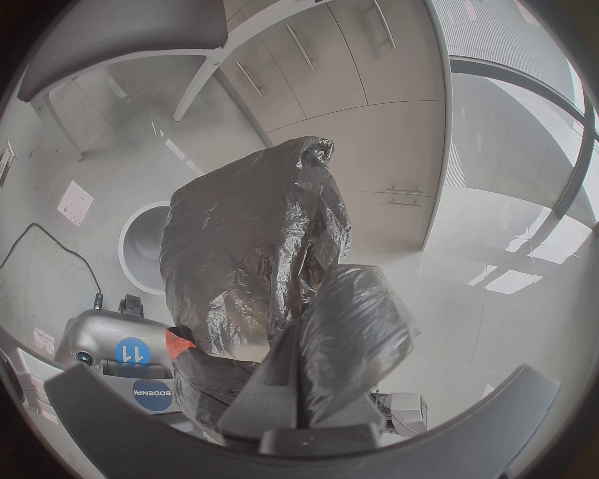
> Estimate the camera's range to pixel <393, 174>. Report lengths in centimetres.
54.0 cm.
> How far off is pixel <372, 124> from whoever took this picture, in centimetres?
41.4 cm.
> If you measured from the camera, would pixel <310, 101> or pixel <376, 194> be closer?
Pixel <310, 101>.
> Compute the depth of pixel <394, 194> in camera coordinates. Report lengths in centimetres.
62.2 cm.
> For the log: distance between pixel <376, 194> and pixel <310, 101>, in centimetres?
46.6 cm.
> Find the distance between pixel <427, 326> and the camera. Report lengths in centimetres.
60.0 cm.
